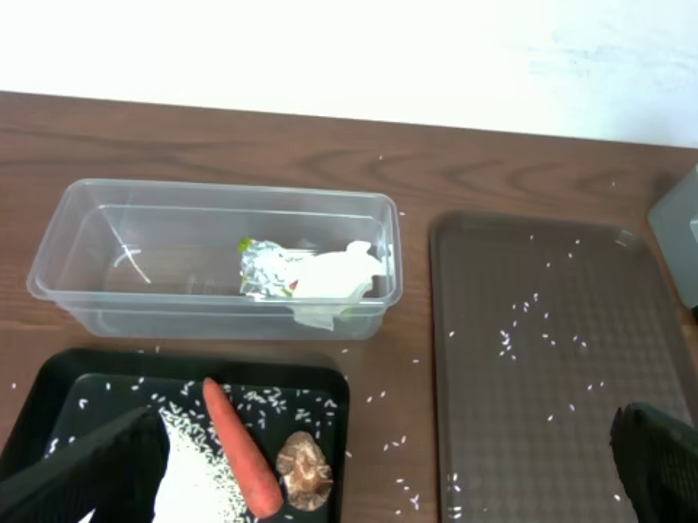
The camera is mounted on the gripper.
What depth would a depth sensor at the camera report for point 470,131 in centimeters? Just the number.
71.1
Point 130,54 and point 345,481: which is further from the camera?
point 130,54
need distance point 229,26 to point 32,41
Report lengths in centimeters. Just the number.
25.0
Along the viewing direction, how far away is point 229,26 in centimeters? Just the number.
60.1
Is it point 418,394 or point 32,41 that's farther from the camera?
point 32,41
